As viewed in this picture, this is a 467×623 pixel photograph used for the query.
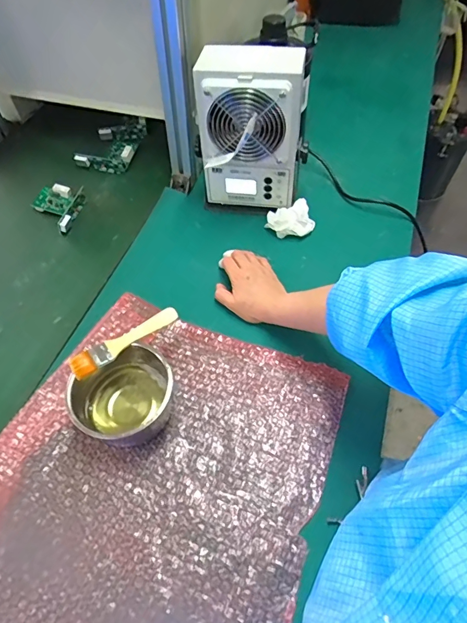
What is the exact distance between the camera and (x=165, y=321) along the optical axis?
53.9 cm

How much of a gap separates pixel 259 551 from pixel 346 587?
0.631ft

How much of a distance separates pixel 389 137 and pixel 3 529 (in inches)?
38.62

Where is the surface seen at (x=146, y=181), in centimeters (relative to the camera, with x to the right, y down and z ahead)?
(-17.4, -26.0, 82.8)

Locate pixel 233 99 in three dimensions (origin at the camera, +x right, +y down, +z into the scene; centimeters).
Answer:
(0.0, -30.0, 58.6)

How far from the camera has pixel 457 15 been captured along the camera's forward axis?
131.0 cm

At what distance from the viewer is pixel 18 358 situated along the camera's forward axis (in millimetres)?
603

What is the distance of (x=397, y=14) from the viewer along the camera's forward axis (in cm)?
122.0

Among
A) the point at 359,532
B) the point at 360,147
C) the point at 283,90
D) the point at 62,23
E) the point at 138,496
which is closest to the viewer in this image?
the point at 359,532

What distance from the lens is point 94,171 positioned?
0.87 m

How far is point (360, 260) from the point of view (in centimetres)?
85.6

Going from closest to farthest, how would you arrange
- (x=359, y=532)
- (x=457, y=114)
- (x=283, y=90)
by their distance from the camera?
(x=359, y=532), (x=283, y=90), (x=457, y=114)

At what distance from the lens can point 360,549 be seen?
286 millimetres

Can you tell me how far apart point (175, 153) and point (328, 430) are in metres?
0.54

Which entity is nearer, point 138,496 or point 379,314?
point 379,314

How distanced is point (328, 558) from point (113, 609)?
0.25 m

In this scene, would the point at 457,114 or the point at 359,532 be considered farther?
the point at 457,114

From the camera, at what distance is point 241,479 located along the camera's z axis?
496mm

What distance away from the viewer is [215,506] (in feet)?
1.57

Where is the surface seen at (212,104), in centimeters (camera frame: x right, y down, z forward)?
(-3.1, -29.8, 59.6)

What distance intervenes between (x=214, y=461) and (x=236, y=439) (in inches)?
1.46

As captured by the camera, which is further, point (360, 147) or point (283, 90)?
point (360, 147)

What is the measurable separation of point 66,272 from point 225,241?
286 millimetres
